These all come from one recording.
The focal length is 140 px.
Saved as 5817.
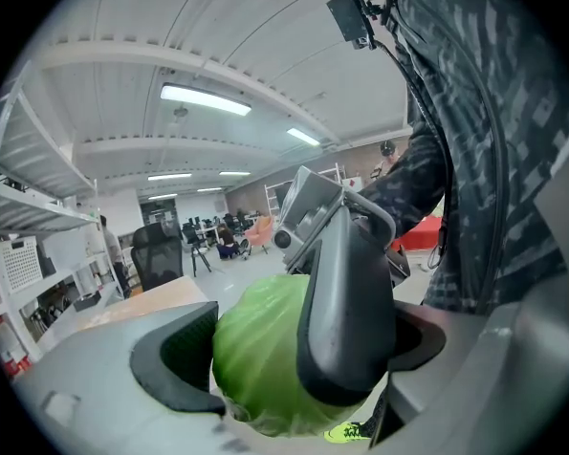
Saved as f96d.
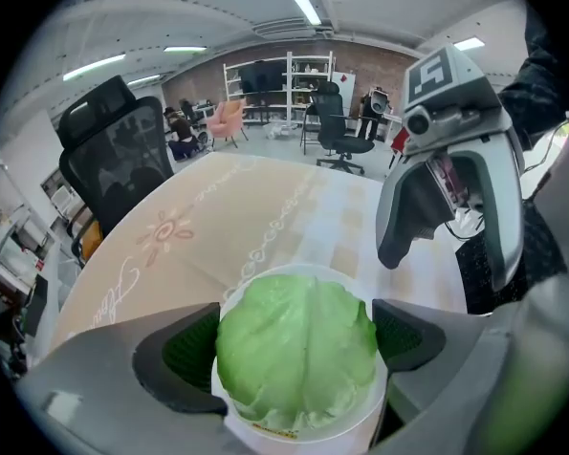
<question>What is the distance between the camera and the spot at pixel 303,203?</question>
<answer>About 0.7 ft</answer>
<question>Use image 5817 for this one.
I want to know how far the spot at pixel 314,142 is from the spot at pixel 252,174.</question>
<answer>About 10.2 ft</answer>
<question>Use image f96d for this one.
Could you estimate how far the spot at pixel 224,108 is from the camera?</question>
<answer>About 7.6 ft</answer>
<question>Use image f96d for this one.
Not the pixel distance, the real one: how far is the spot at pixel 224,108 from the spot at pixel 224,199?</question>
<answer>About 10.9 ft</answer>
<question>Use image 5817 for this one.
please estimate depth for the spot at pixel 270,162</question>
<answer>About 16.7 ft</answer>
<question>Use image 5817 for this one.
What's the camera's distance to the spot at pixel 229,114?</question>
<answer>About 7.1 ft</answer>
